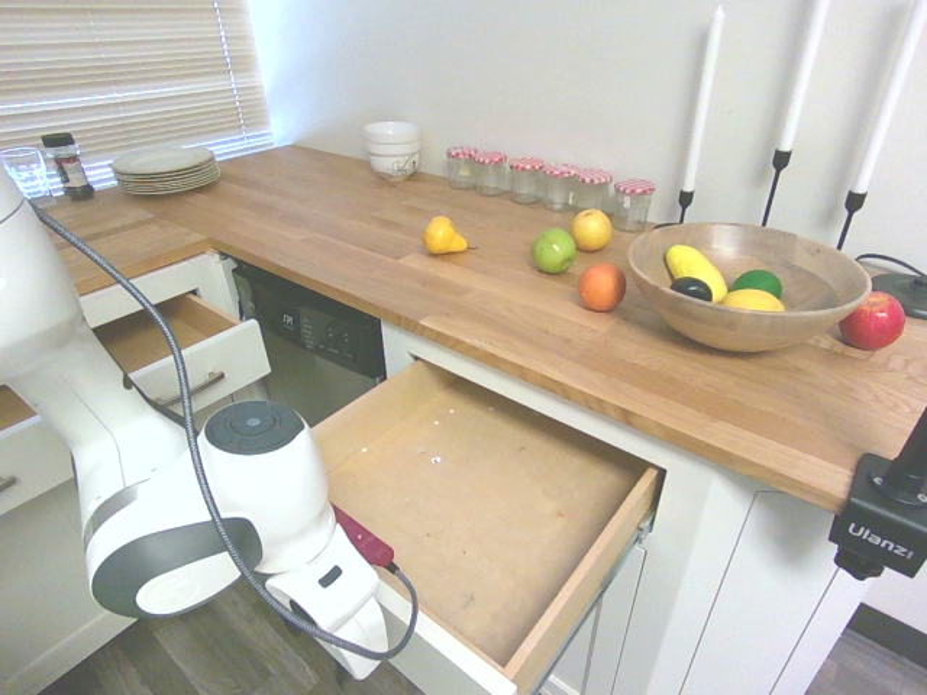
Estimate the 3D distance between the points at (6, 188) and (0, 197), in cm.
0.8
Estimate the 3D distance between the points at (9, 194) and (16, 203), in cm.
0.5
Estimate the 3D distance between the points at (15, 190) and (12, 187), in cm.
0.2
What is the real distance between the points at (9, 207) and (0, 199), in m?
0.005
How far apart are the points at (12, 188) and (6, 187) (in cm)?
0.5
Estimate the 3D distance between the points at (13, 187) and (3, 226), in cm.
2.6
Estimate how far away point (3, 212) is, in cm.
26.1
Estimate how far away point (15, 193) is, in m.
0.272
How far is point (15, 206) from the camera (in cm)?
26.9
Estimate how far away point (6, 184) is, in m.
0.267
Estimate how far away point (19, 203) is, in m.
0.273
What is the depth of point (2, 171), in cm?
26.8
